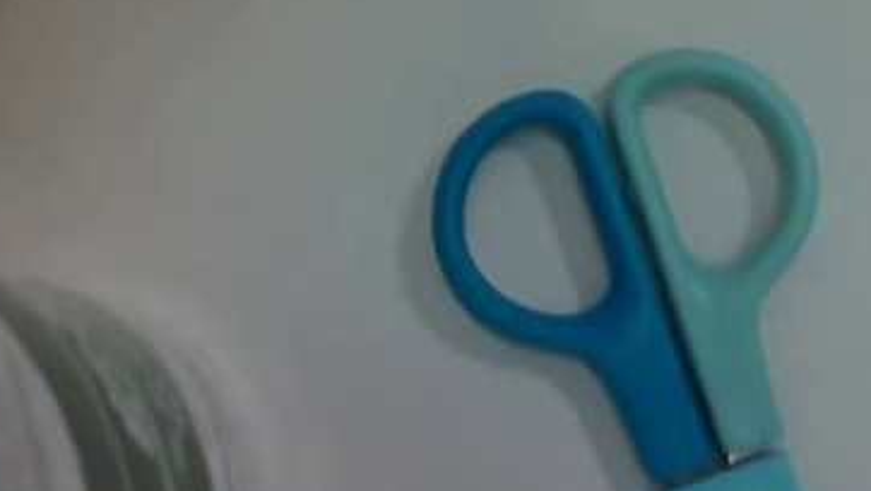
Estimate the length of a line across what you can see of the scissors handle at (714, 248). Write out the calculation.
Actual size ~ 2.3 cm
Endpoints: (659, 268), (814, 214)
Size in pixels = sqrt((814 - 659)**2 + (268 - 214)**2) = 164 px
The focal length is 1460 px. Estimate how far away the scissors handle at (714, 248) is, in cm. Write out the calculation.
Distance = focal length * actual size / size in pixels = 1460 * 2.3 / 164 = 20.5 cm
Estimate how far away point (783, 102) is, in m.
0.204
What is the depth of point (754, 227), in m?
0.204
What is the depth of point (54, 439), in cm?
11.7
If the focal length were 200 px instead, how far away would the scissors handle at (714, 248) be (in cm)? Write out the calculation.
Distance = focal length * actual size / size in pixels = 200 * 2.3 / 164 = 2.8 cm
